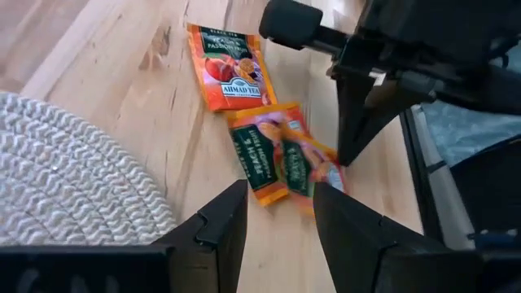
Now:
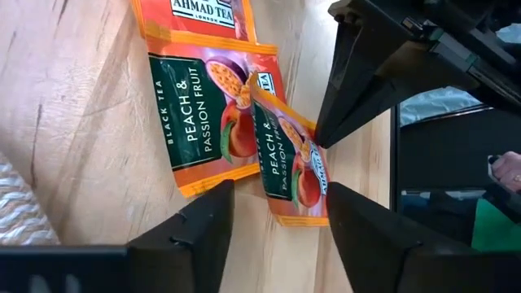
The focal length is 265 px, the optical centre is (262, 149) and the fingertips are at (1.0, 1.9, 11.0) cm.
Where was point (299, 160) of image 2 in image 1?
[315, 174]
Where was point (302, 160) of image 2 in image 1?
[319, 174]
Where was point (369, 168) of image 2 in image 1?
[389, 185]
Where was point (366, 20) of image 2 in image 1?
[346, 76]
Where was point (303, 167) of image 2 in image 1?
[319, 179]
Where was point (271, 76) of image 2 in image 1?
[298, 122]
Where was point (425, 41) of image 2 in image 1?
[394, 79]
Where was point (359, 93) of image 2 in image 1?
[359, 120]
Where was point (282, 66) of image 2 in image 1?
[304, 114]
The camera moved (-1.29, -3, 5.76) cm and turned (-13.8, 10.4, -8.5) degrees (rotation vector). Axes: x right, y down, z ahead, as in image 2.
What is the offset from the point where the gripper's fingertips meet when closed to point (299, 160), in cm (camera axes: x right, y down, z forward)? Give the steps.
In image 1: (315, 174)
Lens distortion: small
Corrected for the turn = (315, 174) rotated by (13.8, -10.4, 8.5) degrees = (267, 114)
Shift in y = 114 - 160 = -46 px
Pixels from centre = 114 - 149 = -35 px
Depth = (focal length × move down - pixels from centre × move ahead) / shift = (265 × (-3) - (-35) × 5.76) / (-46) = (-795 - (-201.6)) / (-46) = -593.4 / (-46) = 12.9 cm
Right of the camera = (x - centre x) × depth / focal length = (299 - 262) × 12.9 / 265 = 1.8 cm
Down from the camera = (y - centre y) × depth / focal length = (160 - 149) × 12.9 / 265 = 0.5 cm
From the fingertips = (right, down, depth) - fingertips = (1.8, 0.5, 12.9) - (1.0, 1.9, 11.0) = (0.8, -1.4, 1.9) cm
If I closed now, would that point be between the fingertips? no
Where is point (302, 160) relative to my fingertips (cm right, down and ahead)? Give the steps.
In image 1: (319, 174)
Lens distortion: small
Corrected for the turn = (319, 174) rotated by (13.8, -10.4, 8.5) degrees = (271, 115)
Shift in y = 115 - 160 = -45 px
Pixels from centre = 115 - 149 = -34 px
Depth = (focal length × move down - pixels from centre × move ahead) / shift = (265 × (-3) - (-34) × 5.76) / (-45) = (-795 - (-195.84)) / (-45) = -599.16 / (-45) = 13.3 cm
Right of the camera = (x - centre x) × depth / focal length = (302 - 262) × 13.3 / 265 = 2.0 cm
Down from the camera = (y - centre y) × depth / focal length = (160 - 149) × 13.3 / 265 = 0.6 cm
From the fingertips = (right, down, depth) - fingertips = (2.0, 0.6, 13.3) - (1.0, 1.9, 11.0) = (1.0, -1.3, 2.3) cm
If I closed now, would that point be between the fingertips? no
